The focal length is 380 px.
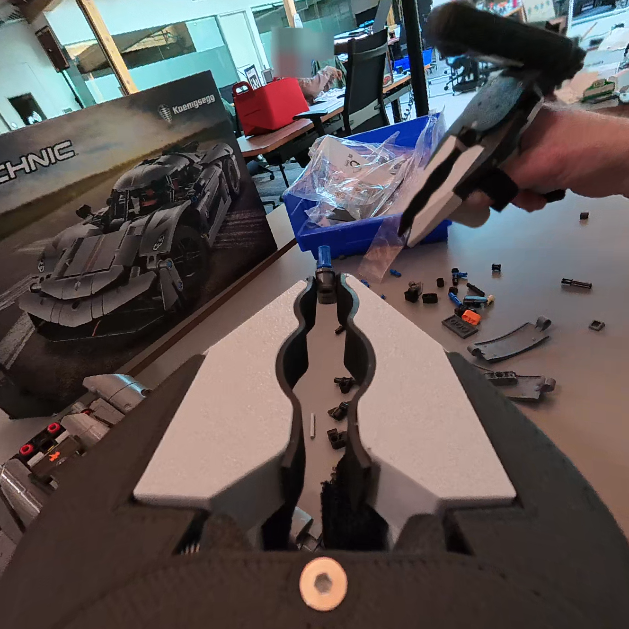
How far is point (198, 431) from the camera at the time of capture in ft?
0.25

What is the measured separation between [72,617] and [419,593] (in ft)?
0.14

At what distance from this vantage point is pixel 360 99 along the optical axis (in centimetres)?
227.3

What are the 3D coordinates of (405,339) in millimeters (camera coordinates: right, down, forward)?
(24, 7, 99)

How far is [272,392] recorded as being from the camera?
0.08 meters

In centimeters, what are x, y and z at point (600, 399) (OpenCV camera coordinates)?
(19.4, 5.8, 25.2)

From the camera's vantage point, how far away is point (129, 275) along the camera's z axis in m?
0.47

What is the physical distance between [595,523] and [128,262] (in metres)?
0.49

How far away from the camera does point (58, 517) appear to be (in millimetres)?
61

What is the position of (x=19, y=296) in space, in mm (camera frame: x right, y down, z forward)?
(-296, -18, 393)

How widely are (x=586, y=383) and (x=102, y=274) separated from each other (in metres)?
0.48

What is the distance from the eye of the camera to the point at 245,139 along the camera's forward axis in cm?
273.6

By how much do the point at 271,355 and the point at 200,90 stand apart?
51.8cm

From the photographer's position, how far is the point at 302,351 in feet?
0.34

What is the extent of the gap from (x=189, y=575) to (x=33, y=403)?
482 millimetres

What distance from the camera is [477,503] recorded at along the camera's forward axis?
61 millimetres

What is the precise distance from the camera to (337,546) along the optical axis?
229 mm

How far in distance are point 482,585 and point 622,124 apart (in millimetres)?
376
